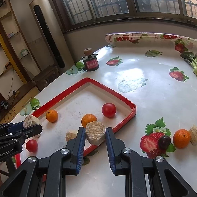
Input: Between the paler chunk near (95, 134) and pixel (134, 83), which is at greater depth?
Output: Pixel (134, 83) is more distant.
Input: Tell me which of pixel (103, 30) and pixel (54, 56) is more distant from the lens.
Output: Pixel (54, 56), it's more distant.
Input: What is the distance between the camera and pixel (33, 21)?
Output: Pixel (33, 21) sits about 135.0 cm away.
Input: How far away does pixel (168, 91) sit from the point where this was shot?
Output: Its depth is about 26.0 cm.
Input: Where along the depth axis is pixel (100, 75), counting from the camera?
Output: Roughly 40.1 cm from the viewpoint.
